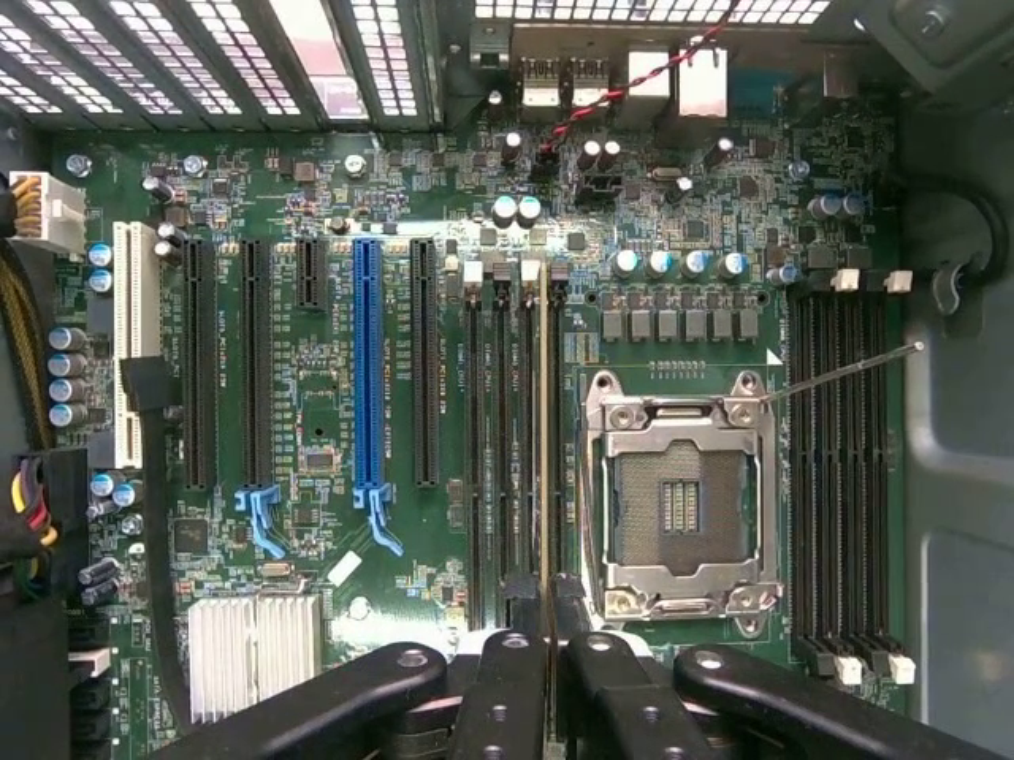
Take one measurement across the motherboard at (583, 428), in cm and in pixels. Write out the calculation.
Physical size ≈ 31.3 cm
Opposite edges: (81, 446), (899, 417)
Size in pixels = sqrt((899 - 81)^2 + (446 - 417)^2) = 819 px
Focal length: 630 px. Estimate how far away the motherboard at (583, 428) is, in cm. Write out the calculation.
Depth = focal length * physical size / size in pixels = 630 * 31.3 / 819 = 24.1 cm
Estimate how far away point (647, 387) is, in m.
0.238
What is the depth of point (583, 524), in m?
0.236
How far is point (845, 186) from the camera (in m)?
0.245
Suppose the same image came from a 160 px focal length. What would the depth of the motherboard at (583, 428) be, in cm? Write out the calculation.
Depth = focal length * physical size / size in pixels = 160 * 31.3 / 819 = 6.1 cm
